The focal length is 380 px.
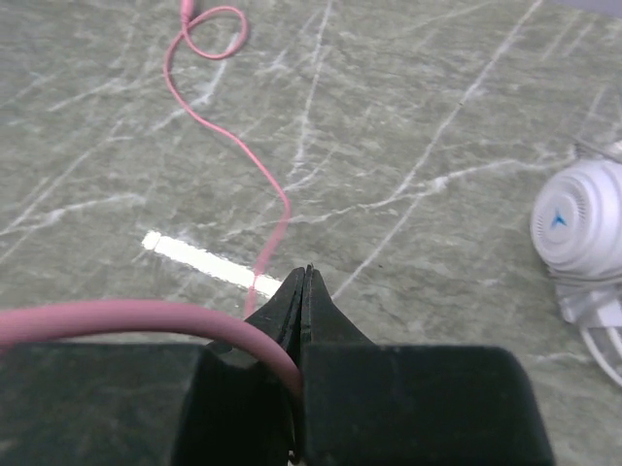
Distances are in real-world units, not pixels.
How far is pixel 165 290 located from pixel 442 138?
0.308 meters

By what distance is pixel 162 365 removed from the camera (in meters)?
0.033

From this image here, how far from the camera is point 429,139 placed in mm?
389

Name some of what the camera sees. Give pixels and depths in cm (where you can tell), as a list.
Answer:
- white-grey headset (578, 218): 27.9 cm
- pink cord (127, 315)

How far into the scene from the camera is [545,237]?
0.313 metres

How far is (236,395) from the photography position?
0.045 m

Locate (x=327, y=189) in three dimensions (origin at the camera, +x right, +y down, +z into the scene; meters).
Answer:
(0.009, -0.040, 0.376)

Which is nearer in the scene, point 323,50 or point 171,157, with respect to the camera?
point 171,157

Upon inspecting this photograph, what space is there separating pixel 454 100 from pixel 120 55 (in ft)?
1.259

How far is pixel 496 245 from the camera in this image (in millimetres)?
350

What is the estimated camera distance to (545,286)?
13.23 inches

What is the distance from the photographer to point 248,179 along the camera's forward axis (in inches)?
15.08

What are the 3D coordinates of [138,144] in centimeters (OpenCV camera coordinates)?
(-19.0, -9.2, 40.2)

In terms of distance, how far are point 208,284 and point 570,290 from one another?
0.303 m

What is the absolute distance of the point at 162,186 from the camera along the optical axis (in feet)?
1.263

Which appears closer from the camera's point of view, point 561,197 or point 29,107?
point 561,197

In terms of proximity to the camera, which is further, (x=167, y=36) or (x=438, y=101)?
(x=167, y=36)

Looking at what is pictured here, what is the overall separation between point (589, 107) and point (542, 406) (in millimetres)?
301
